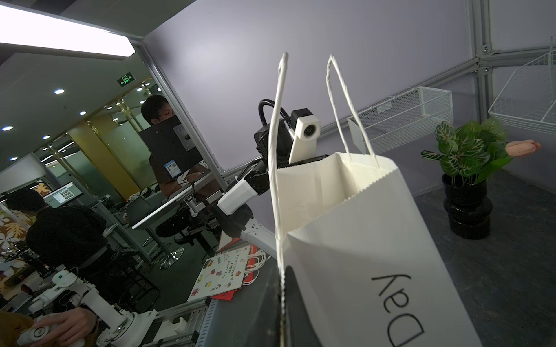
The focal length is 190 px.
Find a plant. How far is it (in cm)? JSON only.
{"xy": [472, 156], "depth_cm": 46.8}
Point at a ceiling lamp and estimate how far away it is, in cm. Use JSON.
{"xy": [49, 34], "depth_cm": 38.8}
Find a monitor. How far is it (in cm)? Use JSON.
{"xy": [62, 195], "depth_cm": 244.6}
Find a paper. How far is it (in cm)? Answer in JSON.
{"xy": [221, 276], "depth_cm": 88.8}
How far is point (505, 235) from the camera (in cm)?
53.9
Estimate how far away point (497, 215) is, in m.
0.588
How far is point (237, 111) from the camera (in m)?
0.754
